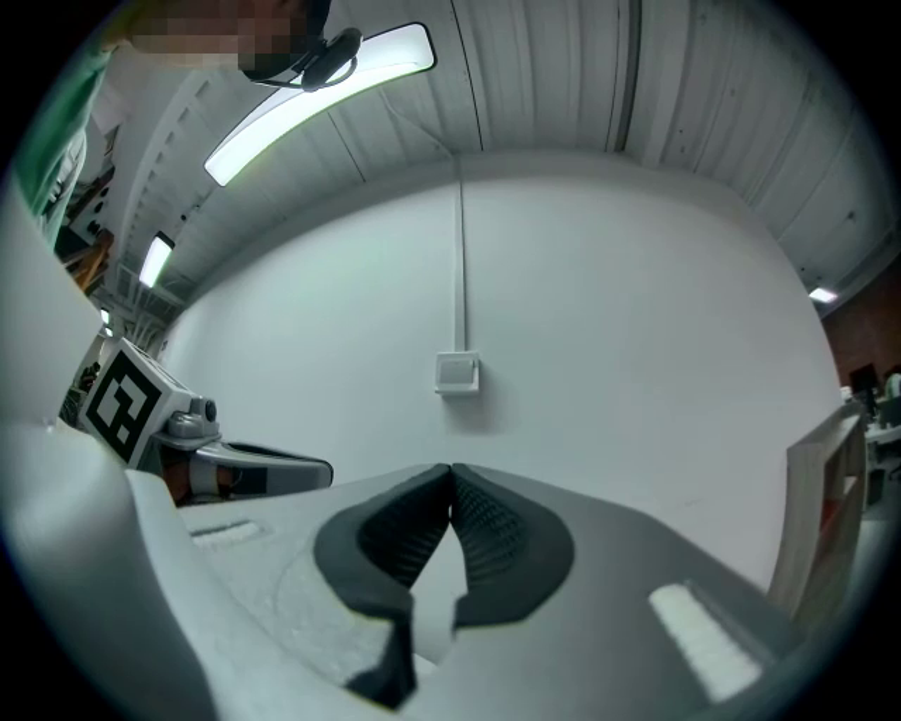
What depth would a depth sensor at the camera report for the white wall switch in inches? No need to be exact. 16 inches.
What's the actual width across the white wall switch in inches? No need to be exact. 3 inches.
